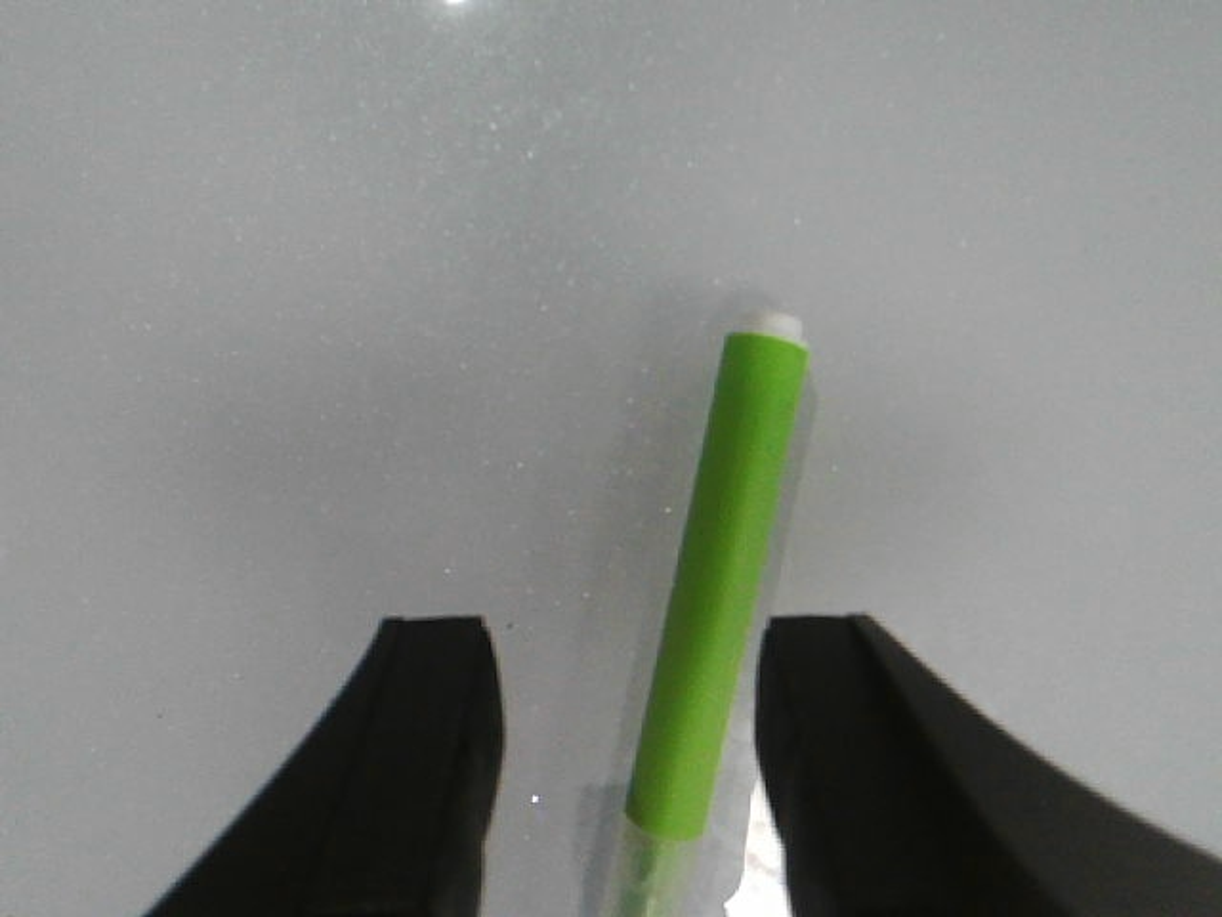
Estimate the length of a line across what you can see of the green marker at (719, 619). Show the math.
Actual size ≈ 1.5 cm
Edges: (669, 608), (749, 626)
Apparent size = √((749 - 669)² + (626 - 608)²) = 82 px
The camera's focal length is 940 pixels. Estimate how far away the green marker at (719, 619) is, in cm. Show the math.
Distance from the camera = focal length · actual size / apparent size = 940 · 1.5 / 82 = 17.2 cm
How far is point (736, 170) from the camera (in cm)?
18.7
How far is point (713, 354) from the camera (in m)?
0.186
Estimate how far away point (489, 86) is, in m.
0.191
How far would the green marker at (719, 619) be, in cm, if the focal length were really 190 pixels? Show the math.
Distance from the camera = focal length · actual size / apparent size = 190 · 1.5 / 82 = 3.5 cm
